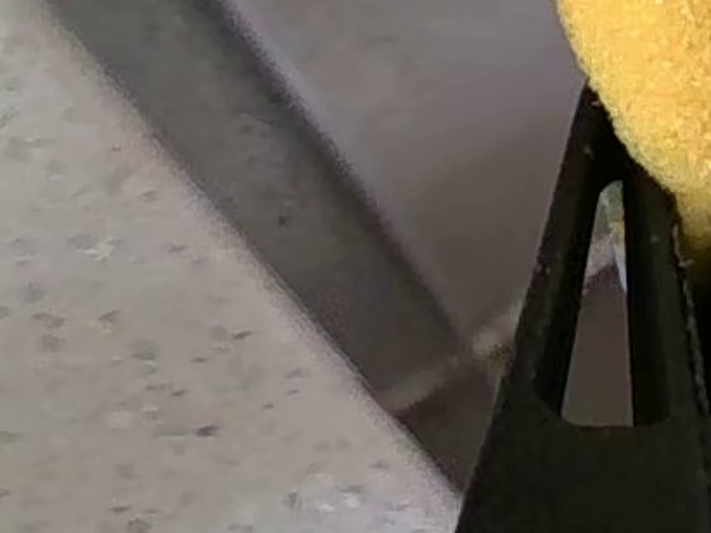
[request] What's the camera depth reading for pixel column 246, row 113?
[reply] roughly 15.1in
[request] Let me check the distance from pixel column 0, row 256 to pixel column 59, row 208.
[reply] roughly 0.5in
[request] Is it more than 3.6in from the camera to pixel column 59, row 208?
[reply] yes
